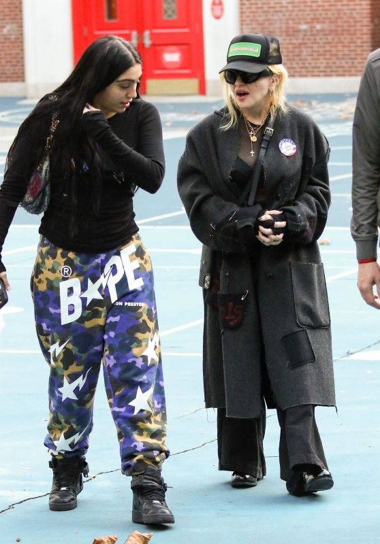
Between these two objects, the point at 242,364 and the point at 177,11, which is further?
the point at 177,11

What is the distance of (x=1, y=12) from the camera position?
6325 centimetres

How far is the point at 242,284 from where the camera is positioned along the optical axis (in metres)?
10.5

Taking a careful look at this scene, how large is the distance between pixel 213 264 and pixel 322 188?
0.59m

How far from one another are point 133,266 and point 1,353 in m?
7.18

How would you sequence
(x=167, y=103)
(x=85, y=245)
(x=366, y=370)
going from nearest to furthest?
(x=85, y=245) < (x=366, y=370) < (x=167, y=103)

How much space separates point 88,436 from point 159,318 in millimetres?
8860

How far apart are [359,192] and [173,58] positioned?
5212 cm

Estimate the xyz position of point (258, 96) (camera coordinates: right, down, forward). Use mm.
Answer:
(284, -730, 10305)

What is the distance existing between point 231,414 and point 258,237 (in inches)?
33.0

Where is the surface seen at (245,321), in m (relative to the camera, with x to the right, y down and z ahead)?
(0.23, 0.21, 10.52)

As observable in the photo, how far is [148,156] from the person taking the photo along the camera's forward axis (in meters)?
10.00

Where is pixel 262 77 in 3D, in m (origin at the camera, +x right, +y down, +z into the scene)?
(0.30, -0.81, 10.28)

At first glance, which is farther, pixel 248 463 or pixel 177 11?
pixel 177 11

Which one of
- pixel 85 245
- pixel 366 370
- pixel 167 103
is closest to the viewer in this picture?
pixel 85 245

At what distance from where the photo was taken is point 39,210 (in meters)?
10.2

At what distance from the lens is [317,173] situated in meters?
10.6

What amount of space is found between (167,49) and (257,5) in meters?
2.80

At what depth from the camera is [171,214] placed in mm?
31328

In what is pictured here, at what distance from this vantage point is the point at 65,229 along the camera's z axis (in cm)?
1005

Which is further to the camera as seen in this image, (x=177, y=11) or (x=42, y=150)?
(x=177, y=11)

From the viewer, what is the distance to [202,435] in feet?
41.5

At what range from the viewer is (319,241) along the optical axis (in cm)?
2633
